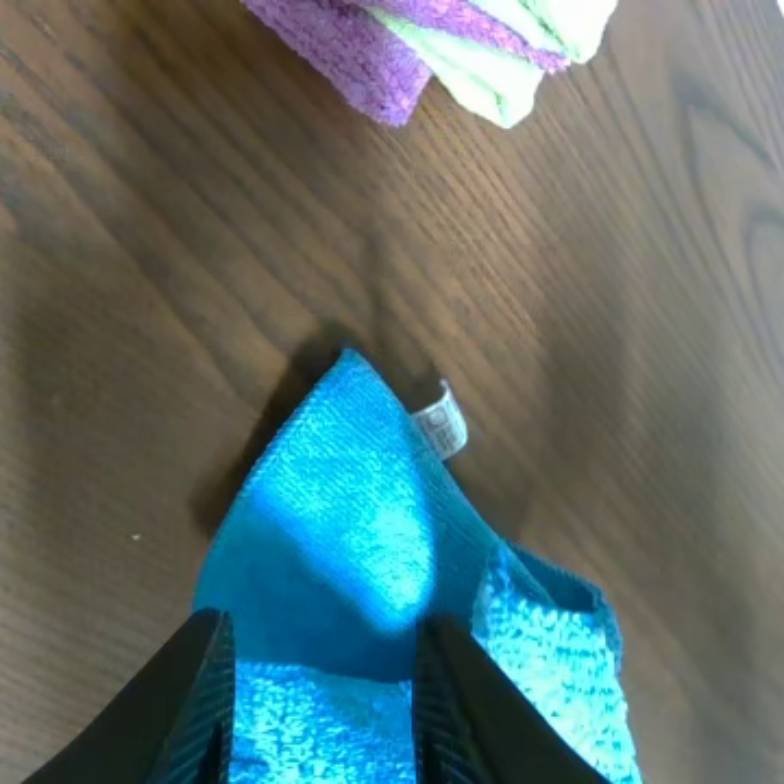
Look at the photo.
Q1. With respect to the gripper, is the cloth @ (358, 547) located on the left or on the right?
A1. right

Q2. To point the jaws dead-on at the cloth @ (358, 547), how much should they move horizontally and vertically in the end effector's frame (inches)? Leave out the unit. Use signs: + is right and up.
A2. [0.5, -2.5]

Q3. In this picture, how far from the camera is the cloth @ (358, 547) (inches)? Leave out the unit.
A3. 8.4

